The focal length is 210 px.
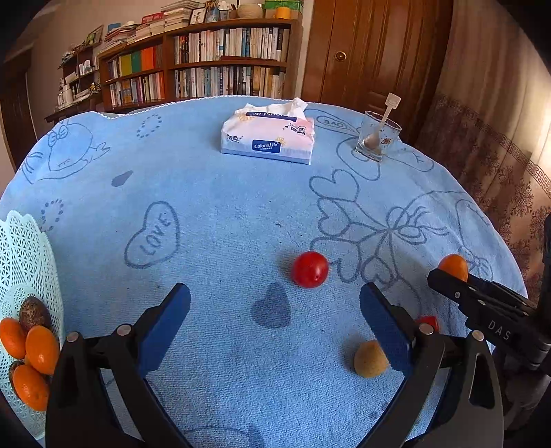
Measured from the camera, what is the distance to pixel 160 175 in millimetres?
237

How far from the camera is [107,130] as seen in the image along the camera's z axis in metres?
0.301

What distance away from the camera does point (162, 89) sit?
1.114 m

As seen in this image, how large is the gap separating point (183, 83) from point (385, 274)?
4.962 feet

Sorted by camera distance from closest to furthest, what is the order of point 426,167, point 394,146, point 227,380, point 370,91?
point 227,380, point 426,167, point 394,146, point 370,91

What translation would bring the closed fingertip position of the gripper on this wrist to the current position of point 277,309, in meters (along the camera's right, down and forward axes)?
(0.003, 0.028, 0.020)

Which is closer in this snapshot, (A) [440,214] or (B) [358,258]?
(B) [358,258]

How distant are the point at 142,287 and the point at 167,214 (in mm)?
82

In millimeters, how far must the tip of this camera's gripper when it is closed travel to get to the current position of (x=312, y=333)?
53

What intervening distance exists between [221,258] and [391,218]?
0.201 metres

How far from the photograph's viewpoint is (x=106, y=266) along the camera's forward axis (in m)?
0.148

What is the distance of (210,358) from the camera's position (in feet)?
0.390

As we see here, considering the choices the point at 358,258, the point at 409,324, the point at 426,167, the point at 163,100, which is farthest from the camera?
the point at 163,100

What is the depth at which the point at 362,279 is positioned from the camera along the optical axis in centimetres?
17.4

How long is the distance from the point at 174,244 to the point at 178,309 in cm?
9.6

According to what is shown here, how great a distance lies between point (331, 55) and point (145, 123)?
1.179 meters

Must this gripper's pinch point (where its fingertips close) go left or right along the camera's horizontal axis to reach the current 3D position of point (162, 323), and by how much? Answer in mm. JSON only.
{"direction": "left", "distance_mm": 48}

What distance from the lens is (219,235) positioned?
0.622 ft

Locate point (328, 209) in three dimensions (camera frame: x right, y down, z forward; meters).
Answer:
(0.060, -0.018, 0.228)

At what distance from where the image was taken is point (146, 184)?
223 millimetres

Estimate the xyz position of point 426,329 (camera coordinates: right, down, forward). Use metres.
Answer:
(0.063, 0.043, 0.063)

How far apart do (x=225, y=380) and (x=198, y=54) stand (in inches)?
58.35

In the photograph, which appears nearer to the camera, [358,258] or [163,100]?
[358,258]

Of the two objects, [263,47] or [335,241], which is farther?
[263,47]

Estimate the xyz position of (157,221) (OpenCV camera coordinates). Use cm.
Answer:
(-11.6, -0.4, 19.0)

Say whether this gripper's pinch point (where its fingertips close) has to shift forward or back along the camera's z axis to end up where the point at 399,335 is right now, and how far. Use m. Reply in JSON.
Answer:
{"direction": "back", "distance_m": 0.064}

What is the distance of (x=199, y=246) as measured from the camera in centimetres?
18.0
